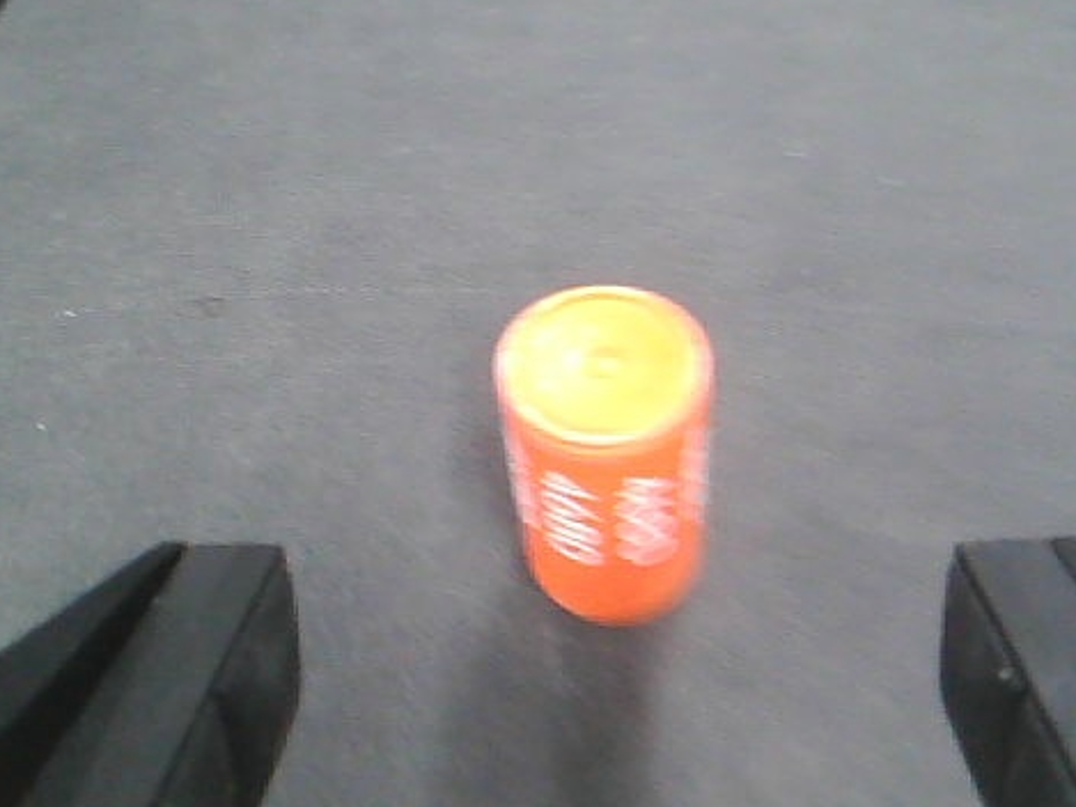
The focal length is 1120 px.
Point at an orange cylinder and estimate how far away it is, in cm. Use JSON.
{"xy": [602, 367], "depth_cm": 24.8}
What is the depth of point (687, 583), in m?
0.301
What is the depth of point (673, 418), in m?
0.238
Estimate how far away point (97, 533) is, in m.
0.310
